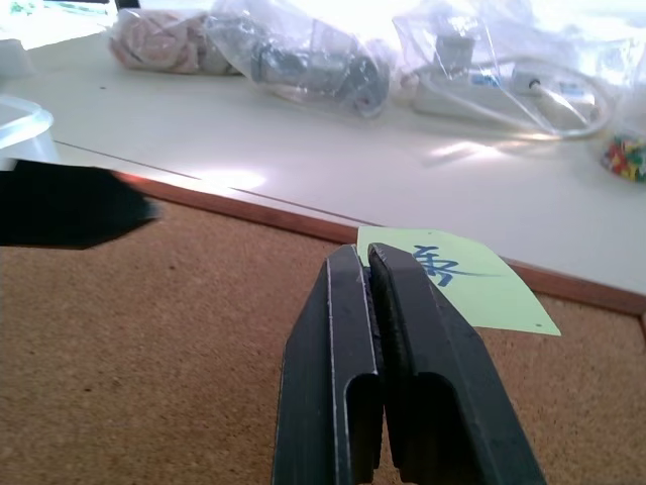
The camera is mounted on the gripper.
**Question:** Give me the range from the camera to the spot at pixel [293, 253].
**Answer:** ~23.9 cm

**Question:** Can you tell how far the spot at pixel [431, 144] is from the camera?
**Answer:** ~37.5 cm

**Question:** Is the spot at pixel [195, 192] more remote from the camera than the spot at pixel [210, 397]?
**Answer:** Yes

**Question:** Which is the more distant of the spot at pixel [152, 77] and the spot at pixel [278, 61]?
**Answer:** The spot at pixel [152, 77]

